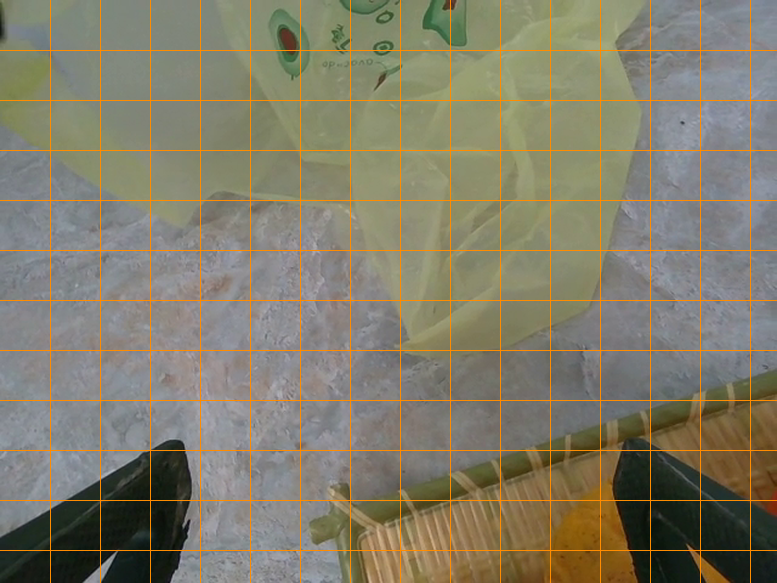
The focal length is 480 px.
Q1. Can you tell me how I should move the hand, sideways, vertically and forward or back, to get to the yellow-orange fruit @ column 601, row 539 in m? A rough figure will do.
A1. right 0.06, down 0.05, forward 0.02

